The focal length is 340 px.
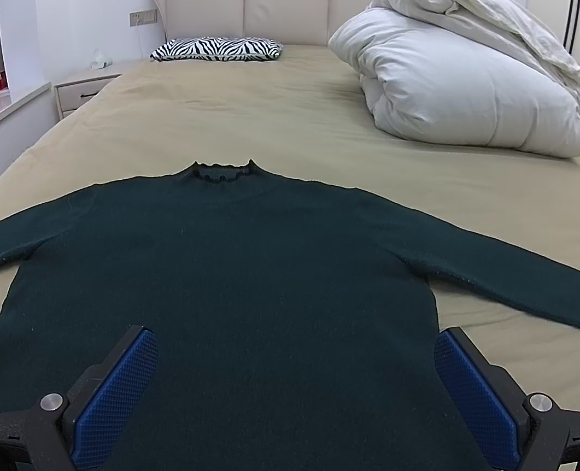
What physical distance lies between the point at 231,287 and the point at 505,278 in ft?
0.984

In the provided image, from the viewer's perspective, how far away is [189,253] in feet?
1.136

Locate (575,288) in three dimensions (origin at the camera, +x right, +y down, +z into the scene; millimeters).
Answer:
(364, 67, 315)

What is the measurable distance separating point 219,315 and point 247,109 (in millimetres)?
607

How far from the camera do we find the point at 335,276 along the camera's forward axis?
33.5cm

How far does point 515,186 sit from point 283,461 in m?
0.612

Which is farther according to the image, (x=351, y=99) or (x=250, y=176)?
(x=351, y=99)

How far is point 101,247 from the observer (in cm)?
34.2

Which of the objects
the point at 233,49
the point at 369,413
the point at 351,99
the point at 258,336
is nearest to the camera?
the point at 369,413

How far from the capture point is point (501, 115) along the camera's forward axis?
55.9 cm

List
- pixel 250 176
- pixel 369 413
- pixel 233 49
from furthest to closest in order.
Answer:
1. pixel 233 49
2. pixel 250 176
3. pixel 369 413

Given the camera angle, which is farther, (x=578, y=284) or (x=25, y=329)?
(x=578, y=284)

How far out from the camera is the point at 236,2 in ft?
4.718

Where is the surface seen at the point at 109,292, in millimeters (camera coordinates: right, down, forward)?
(-178, 55, 296)

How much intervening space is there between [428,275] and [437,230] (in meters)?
0.088

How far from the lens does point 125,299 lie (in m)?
0.291

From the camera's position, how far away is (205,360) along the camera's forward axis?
25.1cm

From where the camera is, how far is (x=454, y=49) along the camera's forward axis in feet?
1.784

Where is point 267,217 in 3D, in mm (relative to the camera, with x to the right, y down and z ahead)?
(-27, -22, 411)

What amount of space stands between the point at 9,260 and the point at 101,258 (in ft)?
0.453

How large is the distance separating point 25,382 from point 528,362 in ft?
1.550

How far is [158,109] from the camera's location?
2.487 ft

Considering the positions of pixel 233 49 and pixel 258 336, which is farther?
pixel 233 49
